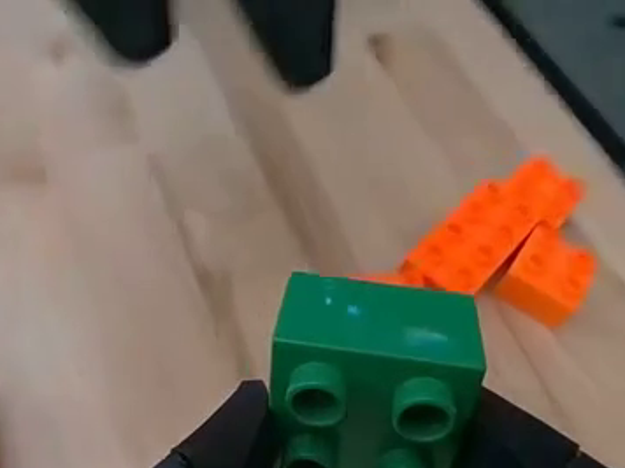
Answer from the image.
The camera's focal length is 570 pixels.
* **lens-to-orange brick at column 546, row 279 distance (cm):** 23.8
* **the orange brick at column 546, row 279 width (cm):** 3.3
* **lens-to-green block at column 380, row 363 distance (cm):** 8.4
